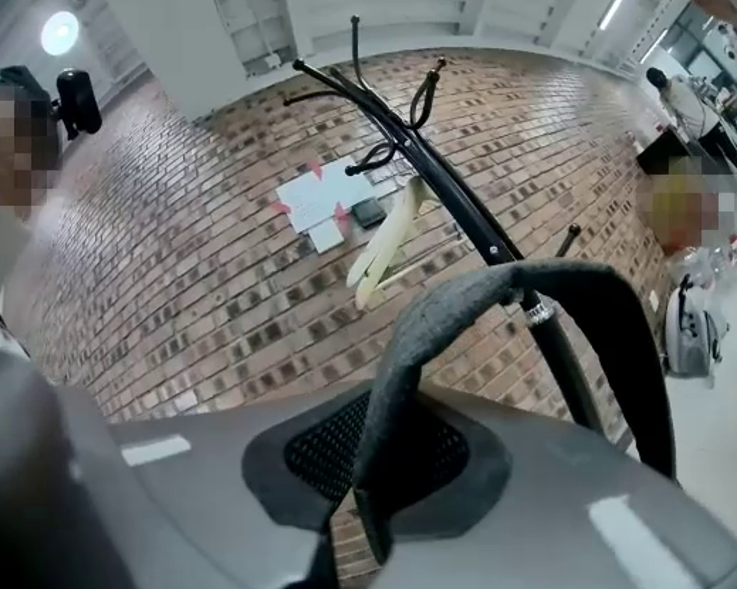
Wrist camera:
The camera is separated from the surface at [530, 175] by 0.65 m.
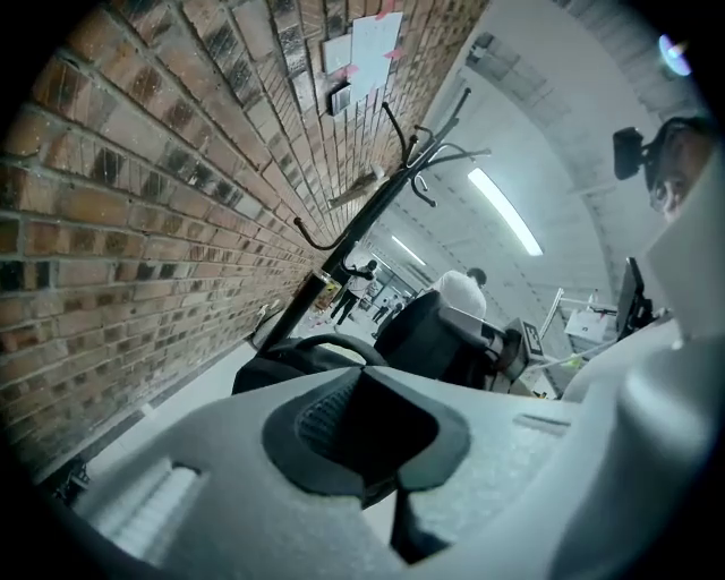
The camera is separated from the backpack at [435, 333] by 0.21 m.
